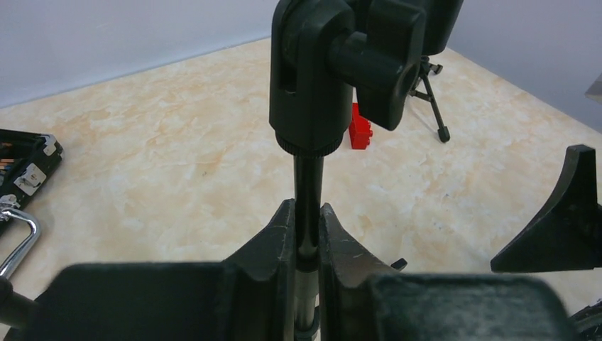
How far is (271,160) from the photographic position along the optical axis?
403 millimetres

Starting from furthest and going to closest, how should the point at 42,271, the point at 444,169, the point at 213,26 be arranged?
the point at 213,26, the point at 444,169, the point at 42,271

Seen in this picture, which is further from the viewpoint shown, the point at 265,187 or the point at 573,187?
the point at 265,187

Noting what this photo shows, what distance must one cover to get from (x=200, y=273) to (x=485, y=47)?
0.768 meters

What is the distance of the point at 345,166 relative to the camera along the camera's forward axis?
0.405 meters

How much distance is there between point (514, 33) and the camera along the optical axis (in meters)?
0.582

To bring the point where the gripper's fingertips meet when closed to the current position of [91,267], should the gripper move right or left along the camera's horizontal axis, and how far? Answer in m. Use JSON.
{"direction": "left", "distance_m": 0.024}

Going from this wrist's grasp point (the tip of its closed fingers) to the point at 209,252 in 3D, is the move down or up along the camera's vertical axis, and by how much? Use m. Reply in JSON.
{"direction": "down", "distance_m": 0.066}

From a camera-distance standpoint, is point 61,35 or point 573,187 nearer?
point 573,187

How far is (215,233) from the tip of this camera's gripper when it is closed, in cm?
21.3

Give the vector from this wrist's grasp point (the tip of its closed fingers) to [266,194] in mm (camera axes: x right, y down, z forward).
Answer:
(-47, 9, 220)

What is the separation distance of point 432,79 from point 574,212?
374 millimetres

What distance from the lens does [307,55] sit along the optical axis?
70mm

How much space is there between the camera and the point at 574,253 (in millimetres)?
244

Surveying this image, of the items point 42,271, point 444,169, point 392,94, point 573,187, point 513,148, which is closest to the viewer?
point 392,94

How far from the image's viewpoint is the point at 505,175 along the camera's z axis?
41.1 cm

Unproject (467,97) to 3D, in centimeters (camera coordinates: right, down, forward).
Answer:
(27.7, -12.5, 52.2)

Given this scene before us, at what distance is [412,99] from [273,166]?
0.882 ft

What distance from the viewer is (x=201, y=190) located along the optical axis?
14.46 inches

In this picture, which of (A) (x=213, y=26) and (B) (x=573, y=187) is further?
(A) (x=213, y=26)

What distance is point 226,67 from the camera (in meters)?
0.538

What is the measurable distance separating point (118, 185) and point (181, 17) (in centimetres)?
33.3

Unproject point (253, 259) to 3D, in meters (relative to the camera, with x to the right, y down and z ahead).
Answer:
(-0.014, 0.023, 0.080)

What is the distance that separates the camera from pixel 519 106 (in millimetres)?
514

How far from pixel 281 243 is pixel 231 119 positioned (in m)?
0.385

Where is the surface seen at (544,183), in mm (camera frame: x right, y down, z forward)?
(320, 17, 406)

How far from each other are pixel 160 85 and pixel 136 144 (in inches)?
5.29
